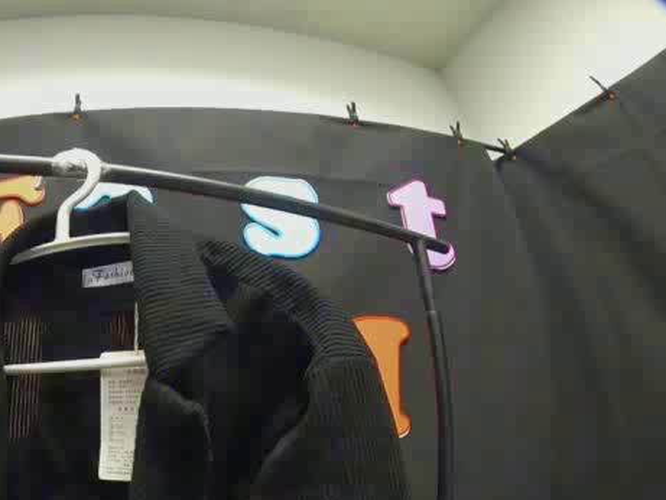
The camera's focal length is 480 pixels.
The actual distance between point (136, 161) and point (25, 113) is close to 472 mm.
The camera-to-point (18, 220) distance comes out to 946 mm.
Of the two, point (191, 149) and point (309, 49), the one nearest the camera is point (191, 149).
